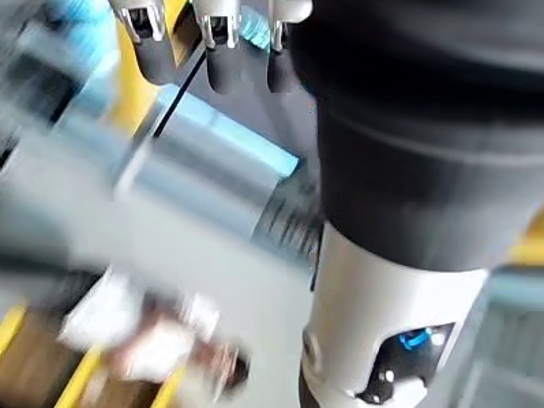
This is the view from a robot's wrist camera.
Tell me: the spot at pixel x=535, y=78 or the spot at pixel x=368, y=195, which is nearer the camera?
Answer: The spot at pixel x=535, y=78.
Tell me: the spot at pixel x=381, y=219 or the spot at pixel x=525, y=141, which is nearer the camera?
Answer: The spot at pixel x=525, y=141.
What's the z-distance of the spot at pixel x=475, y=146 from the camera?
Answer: 6.8 centimetres.
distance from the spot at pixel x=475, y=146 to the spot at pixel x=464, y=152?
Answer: 0.2 centimetres.
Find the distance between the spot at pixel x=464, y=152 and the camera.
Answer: 6.9 centimetres.
